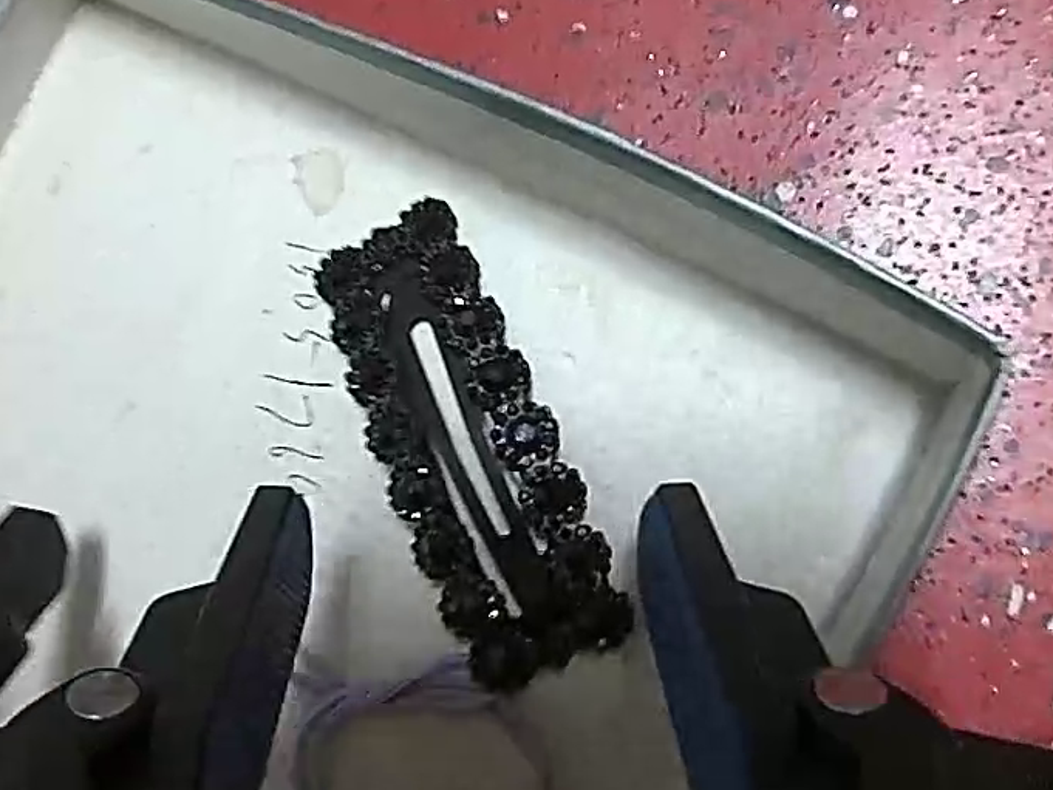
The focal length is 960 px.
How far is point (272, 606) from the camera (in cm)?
9.9
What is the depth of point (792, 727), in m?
0.077
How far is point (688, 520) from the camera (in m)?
0.112
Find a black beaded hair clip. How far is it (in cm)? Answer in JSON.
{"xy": [490, 486], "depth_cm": 14.5}
